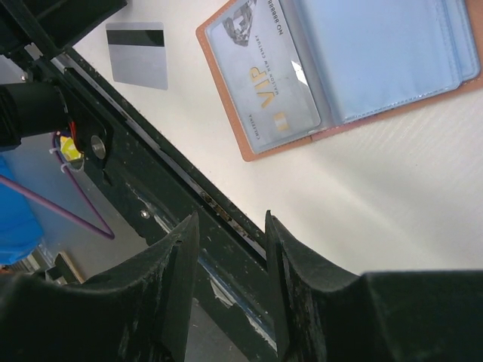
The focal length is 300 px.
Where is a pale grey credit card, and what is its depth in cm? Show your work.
Position in the image: (136, 43)
Edge pixels: (134, 23), (139, 85)
Apparent span = √((139 - 134)² + (85 - 23)²) = 62 px
True span ≈ 5.3 cm
Distance = focal length · true span / apparent span = 300 · 5.3 / 62 = 25.6 cm
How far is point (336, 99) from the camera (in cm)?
16.4
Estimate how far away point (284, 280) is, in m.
0.085
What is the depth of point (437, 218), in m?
0.162
